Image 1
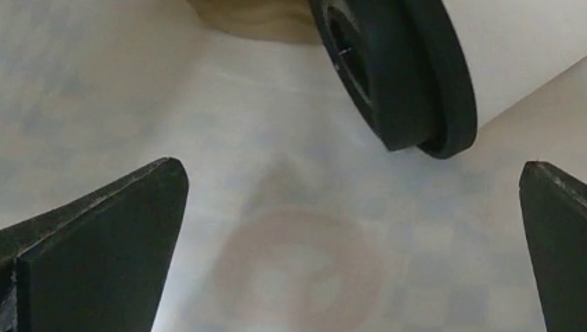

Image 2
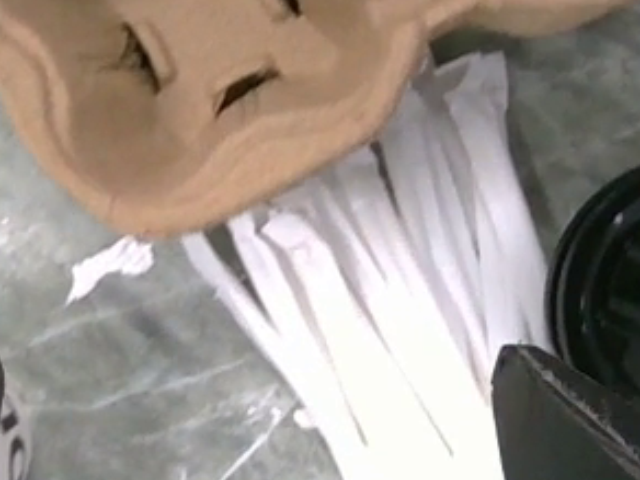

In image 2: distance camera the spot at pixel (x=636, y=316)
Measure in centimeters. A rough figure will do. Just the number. 28
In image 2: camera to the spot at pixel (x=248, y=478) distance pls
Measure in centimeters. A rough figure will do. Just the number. 32
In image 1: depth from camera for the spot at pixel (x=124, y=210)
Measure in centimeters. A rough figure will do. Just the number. 12
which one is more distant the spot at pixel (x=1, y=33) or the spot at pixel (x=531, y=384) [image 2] spot at pixel (x=1, y=33)
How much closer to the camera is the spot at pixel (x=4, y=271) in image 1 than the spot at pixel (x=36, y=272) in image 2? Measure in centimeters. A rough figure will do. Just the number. 23
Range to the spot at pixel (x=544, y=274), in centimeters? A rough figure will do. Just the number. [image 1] 13
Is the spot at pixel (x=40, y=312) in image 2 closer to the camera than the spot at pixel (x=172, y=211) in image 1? No.
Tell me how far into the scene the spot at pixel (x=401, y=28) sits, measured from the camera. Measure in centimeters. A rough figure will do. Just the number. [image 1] 16
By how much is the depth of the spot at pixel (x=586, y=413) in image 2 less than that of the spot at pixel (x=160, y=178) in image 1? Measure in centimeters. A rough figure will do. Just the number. 3
